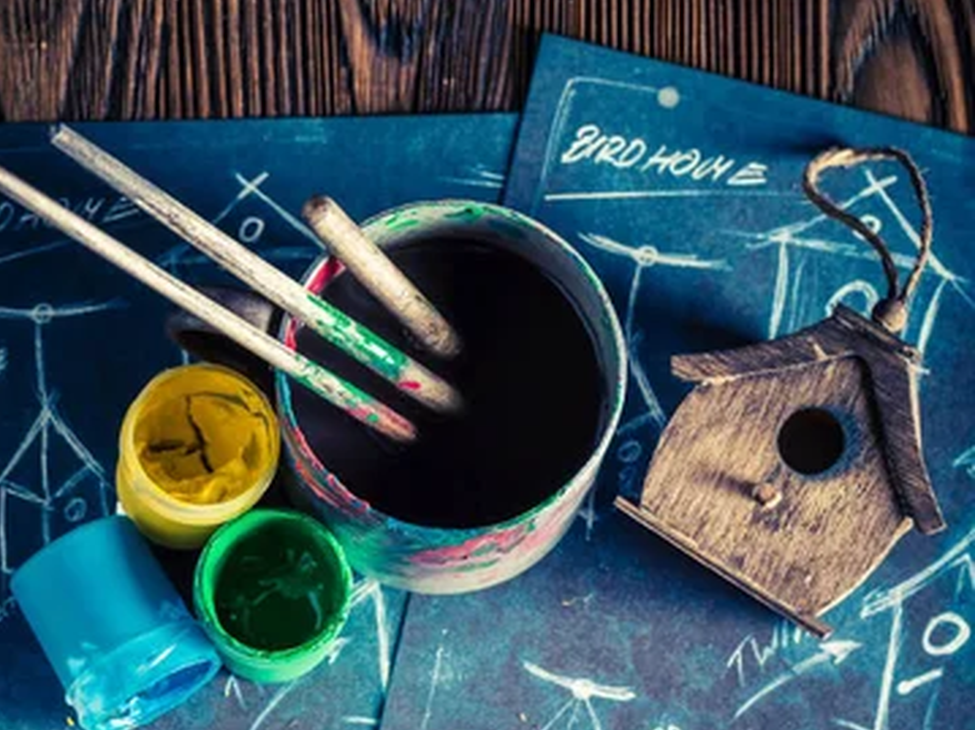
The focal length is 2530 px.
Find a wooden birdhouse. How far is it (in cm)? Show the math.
Position in the image: (802, 443)
Opposite edges: (748, 590), (911, 161)
Apparent span = √((911 − 748)² + (590 − 161)²) = 459 px
Actual span ≈ 12.0 cm
Distance = focal length × actual span / apparent span = 2530 × 12.0 / 459 = 66.1 cm
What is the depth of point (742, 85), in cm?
68.8
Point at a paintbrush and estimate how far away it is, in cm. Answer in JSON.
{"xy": [194, 302], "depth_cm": 55.9}
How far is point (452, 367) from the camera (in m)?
0.63
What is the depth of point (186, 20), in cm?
68.8
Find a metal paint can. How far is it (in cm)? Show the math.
Position in the image: (460, 544)
Opposite edges: (406, 587), (525, 218)
Apparent span = √((525 − 406)² + (587 − 218)²) = 388 px
Actual span ≈ 9.4 cm
Distance = focal length × actual span / apparent span = 2530 × 9.4 / 388 = 61.3 cm
